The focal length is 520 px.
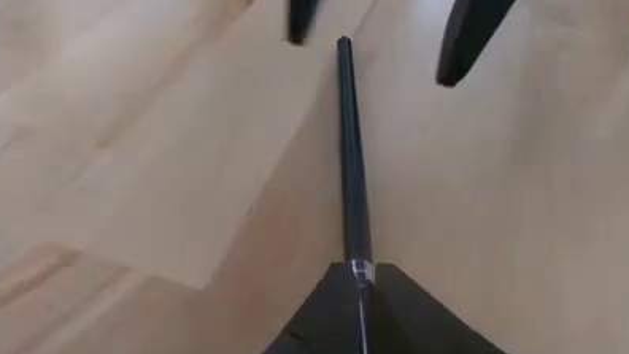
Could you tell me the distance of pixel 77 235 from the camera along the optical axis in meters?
0.124

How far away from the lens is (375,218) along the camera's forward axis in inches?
5.25

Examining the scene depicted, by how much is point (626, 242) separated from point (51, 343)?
5.46 inches

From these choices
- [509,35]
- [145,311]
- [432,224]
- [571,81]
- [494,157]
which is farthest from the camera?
[509,35]

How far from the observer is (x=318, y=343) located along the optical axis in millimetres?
69

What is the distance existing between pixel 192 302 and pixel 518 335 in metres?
0.071

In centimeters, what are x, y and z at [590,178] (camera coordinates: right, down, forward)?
(8.0, 0.1, 15.0)

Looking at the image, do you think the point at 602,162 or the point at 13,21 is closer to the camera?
the point at 602,162

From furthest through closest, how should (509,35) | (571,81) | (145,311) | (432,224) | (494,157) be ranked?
1. (509,35)
2. (571,81)
3. (494,157)
4. (432,224)
5. (145,311)

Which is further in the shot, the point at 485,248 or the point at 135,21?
the point at 135,21

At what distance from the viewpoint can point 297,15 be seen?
101 mm

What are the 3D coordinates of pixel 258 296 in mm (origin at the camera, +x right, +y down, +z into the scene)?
(-13, 27, 114)

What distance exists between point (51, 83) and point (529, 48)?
17.5cm

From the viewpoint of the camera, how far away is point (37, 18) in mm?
200

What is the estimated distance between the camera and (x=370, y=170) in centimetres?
14.7

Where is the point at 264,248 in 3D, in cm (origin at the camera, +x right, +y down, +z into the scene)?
(-1.2, 1.7, 12.4)

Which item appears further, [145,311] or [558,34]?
[558,34]

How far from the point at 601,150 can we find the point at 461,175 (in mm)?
50

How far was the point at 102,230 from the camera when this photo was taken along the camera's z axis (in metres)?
0.125

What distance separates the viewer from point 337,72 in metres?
0.184

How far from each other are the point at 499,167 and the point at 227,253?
8.3 cm

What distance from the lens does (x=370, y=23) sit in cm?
21.3

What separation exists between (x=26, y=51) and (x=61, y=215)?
0.086m
